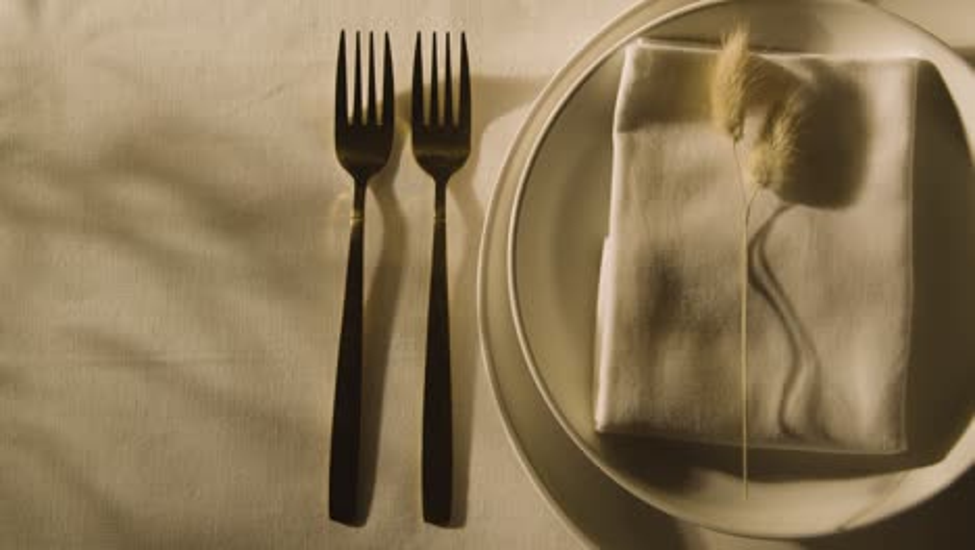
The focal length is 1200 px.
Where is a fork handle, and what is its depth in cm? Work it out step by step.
Position in the image: (436, 382)
Endpoints: (436, 523), (440, 182)
Size in the image = √((440 - 436)² + (523 - 182)²) = 341 px
Actual size ≈ 14.4 cm
Distance from the camera = focal length × actual size / size in the image = 1200 × 14.4 / 341 = 50.7 cm
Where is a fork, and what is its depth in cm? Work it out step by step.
Position in the image: (363, 165)
Endpoints: (338, 519), (371, 36)
Size in the image = √((371 - 338)² + (519 - 36)²) = 484 px
Actual size ≈ 20.6 cm
Distance from the camera = focal length × actual size / size in the image = 1200 × 20.6 / 484 = 51.1 cm
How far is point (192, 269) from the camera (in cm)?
53.4
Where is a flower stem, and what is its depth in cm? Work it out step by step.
Position in the image: (742, 321)
Endpoints: (734, 146), (746, 496)
Size in the image = √((746 - 734)² + (496 - 146)²) = 350 px
Actual size ≈ 13.8 cm
Distance from the camera = focal length × actual size / size in the image = 1200 × 13.8 / 350 = 47.3 cm
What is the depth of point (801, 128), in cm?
47.2
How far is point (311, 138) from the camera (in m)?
0.540
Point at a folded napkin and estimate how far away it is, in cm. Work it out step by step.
Position in the image: (790, 259)
Endpoints: (753, 442), (778, 55)
Size in the image = √((778 - 753)² + (442 - 55)²) = 388 px
Actual size ≈ 15.2 cm
Distance from the camera = focal length × actual size / size in the image = 1200 × 15.2 / 388 = 47.0 cm
